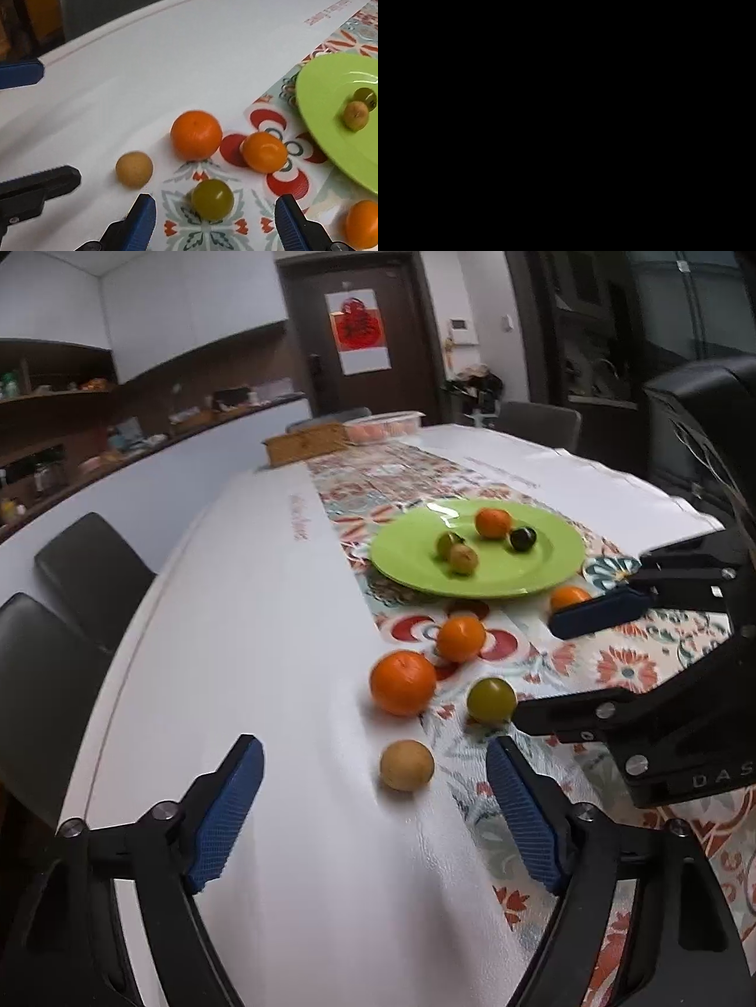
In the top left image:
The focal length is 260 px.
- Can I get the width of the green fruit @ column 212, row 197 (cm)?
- Around 2.8 cm across.
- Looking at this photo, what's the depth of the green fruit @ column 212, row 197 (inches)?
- Somewhere near 6.3 in.
